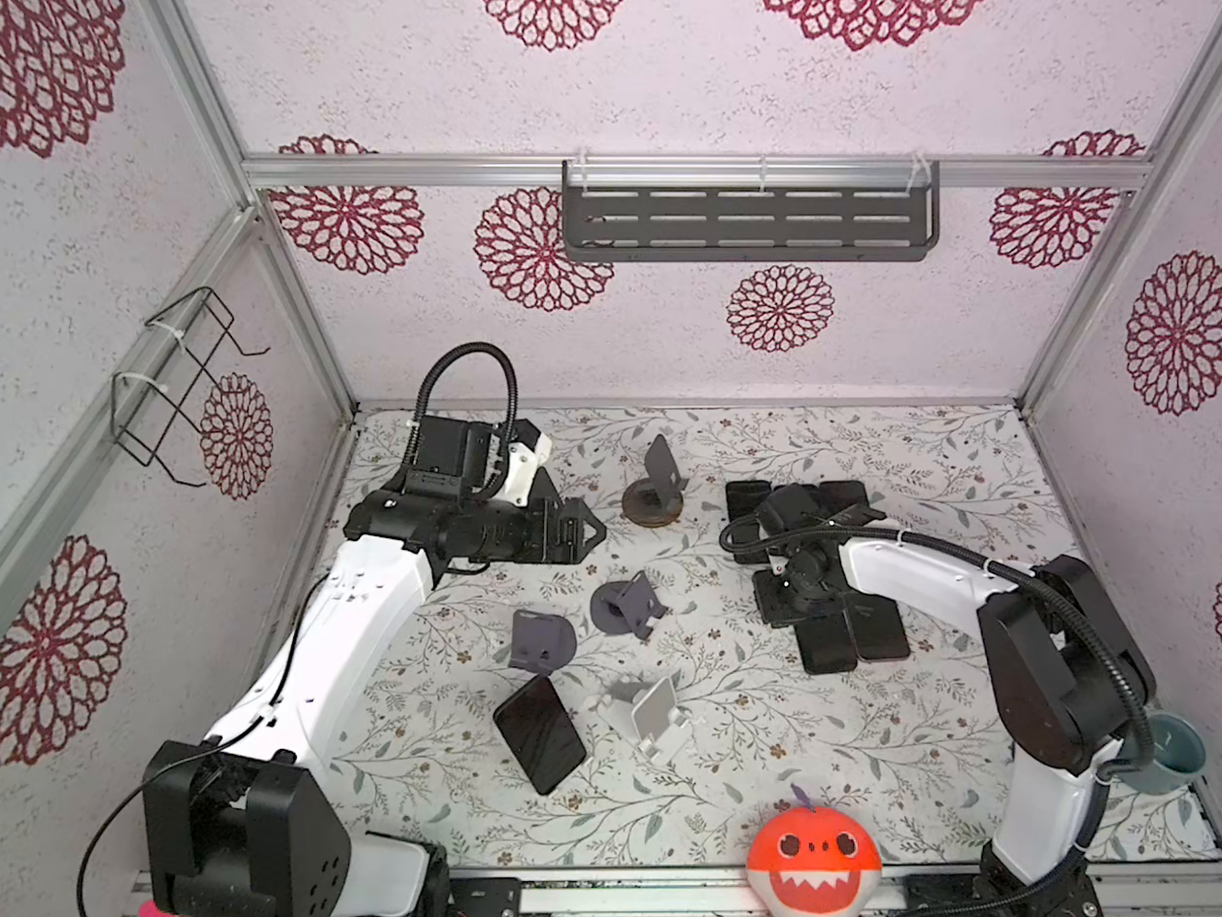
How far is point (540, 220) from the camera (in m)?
1.018
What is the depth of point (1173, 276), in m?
0.949
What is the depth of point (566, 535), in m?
0.718
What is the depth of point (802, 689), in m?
0.919
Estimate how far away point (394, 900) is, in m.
0.610
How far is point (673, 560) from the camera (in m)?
1.041
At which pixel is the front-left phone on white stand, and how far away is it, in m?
(538, 731), 1.041 m
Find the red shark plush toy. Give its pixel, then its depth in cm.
(815, 868), 70.7 cm
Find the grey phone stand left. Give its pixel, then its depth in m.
(543, 644), 0.906 m
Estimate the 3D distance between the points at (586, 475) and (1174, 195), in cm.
89.4
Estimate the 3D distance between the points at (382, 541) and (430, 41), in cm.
62.8
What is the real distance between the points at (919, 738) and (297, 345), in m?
1.059
